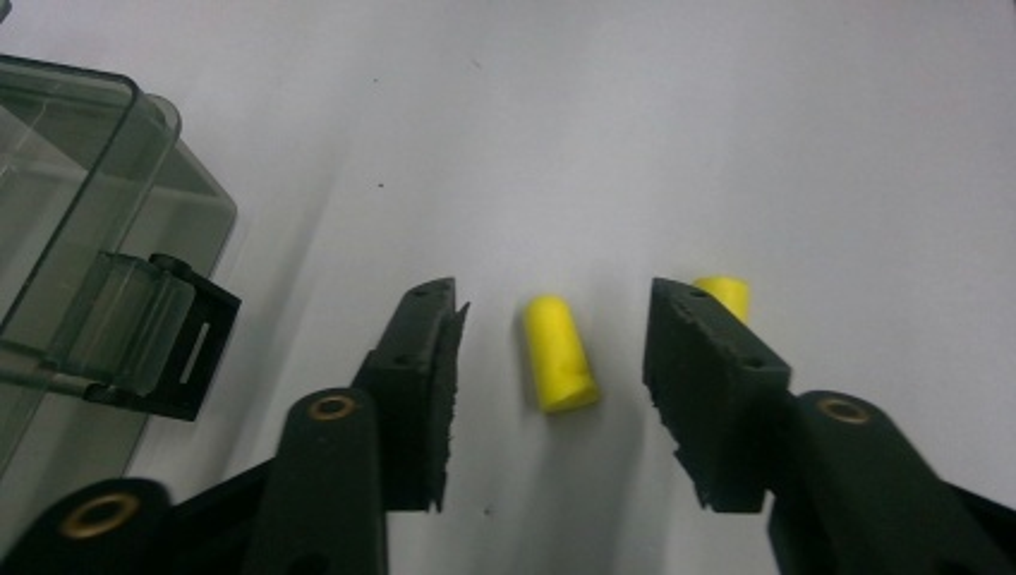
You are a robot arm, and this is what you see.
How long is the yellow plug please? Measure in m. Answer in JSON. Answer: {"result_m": 0.025}
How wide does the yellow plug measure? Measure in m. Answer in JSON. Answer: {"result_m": 0.011}
